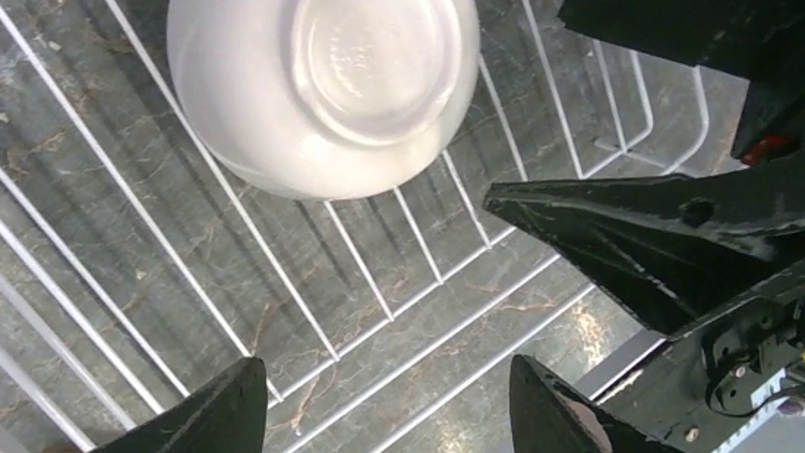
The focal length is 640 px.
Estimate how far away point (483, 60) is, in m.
0.297
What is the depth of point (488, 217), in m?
0.325
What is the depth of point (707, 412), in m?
0.453
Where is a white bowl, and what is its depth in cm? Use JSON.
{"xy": [325, 21], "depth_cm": 18.5}
